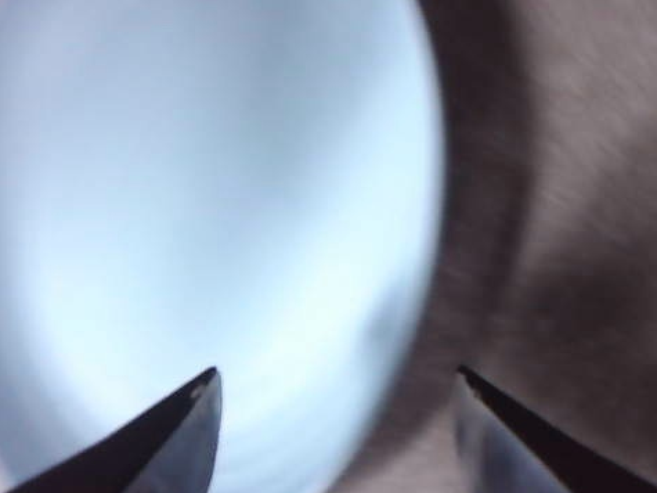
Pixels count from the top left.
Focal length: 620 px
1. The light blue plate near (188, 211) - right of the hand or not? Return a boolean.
false
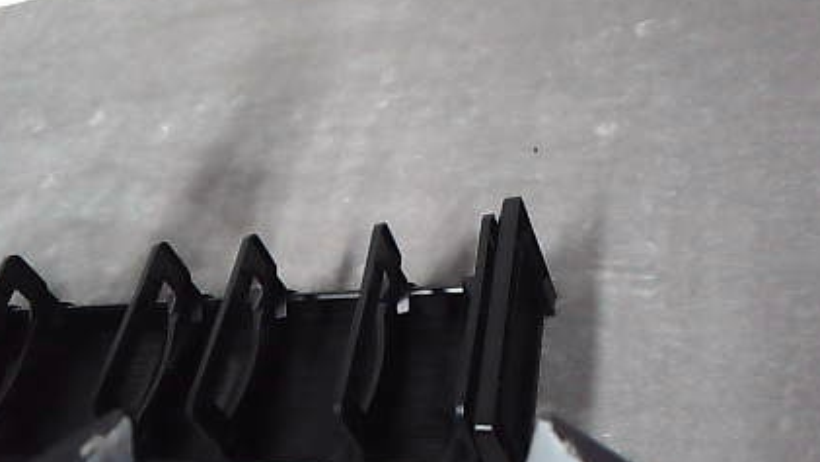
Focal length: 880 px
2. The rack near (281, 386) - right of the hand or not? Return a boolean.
false
